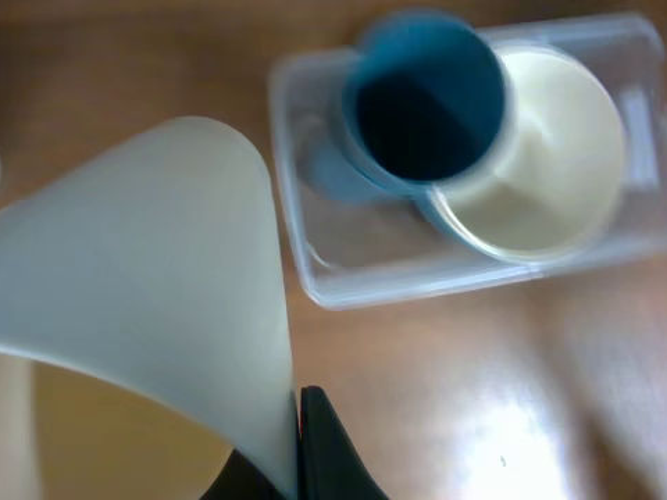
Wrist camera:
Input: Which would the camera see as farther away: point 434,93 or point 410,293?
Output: Comparing point 434,93 with point 410,293, the object at greater depth is point 410,293.
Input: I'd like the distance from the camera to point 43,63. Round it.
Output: Point 43,63 lies at roughly 39 cm from the camera.
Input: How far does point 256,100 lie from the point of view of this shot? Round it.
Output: Seen from the camera, point 256,100 lies at a depth of 42 cm.
